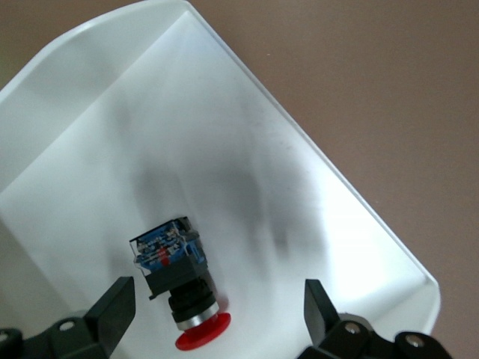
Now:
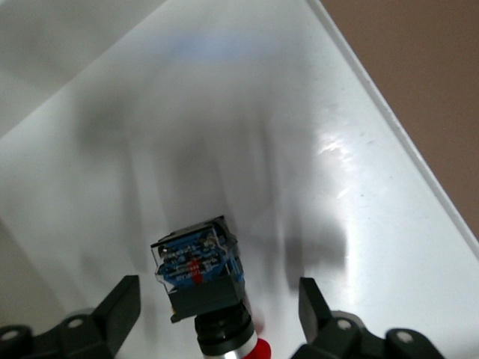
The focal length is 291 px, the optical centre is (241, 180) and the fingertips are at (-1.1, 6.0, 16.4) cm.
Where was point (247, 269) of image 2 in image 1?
[209, 257]
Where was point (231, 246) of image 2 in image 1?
[193, 238]
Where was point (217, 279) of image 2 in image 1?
[179, 260]
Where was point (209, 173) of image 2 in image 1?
[173, 186]
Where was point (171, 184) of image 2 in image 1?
[144, 196]
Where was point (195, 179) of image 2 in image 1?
[163, 191]
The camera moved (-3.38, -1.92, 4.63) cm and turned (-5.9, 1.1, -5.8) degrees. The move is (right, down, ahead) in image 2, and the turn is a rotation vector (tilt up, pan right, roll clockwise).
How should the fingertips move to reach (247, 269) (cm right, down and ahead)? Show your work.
Same point in image 1: (209, 257)
Lens distortion: small
Corrected for the turn = (209, 257) rotated by (5.9, -1.1, 5.8) degrees = (198, 222)
Parallax in x = 198 - 247 = -49 px
Pixels from centre = 198 - 241 = -43 px
Depth = (focal length * move right - pixels from centre * move ahead) / parallax = (291 * (-3.38) - (-43) * 4.63) / (-49) = (-983.58 - (-199.09)) / (-49) = -784.49 / (-49) = 16.0 cm
Right of the camera = (x - centre x) * depth / focal length = (247 - 241) * 16.0 / 291 = 0.3 cm
Down from the camera = (y - centre y) * depth / focal length = (269 - 180) * 16.0 / 291 = 4.9 cm
Offset = (right, down, depth) - fingertips = (0.3, 4.9, 16.0) - (-1.1, 6.0, 16.4) = (1.4, -1.1, -0.4) cm
Would the fingertips close on that exact spot? maybe
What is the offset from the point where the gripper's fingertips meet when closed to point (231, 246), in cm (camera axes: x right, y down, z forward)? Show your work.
Same point in image 1: (193, 238)
Lens distortion: small
Corrected for the turn = (193, 238) rotated by (5.9, -1.1, 5.8) degrees = (184, 202)
Parallax in x = 184 - 231 = -47 px
Pixels from centre = 184 - 241 = -57 px
Depth = (focal length * move right - pixels from centre * move ahead) / parallax = (291 * (-3.38) - (-57) * 4.63) / (-47) = (-983.58 - (-263.91)) / (-47) = -719.67 / (-47) = 15.3 cm
Right of the camera = (x - centre x) * depth / focal length = (231 - 241) * 15.3 / 291 = -0.5 cm
Down from the camera = (y - centre y) * depth / focal length = (246 - 180) * 15.3 / 291 = 3.5 cm
Offset = (right, down, depth) - fingertips = (-0.5, 3.5, 15.3) - (-1.1, 6.0, 16.4) = (0.6, -2.5, -1.1) cm
Would the fingertips close on that exact spot? no
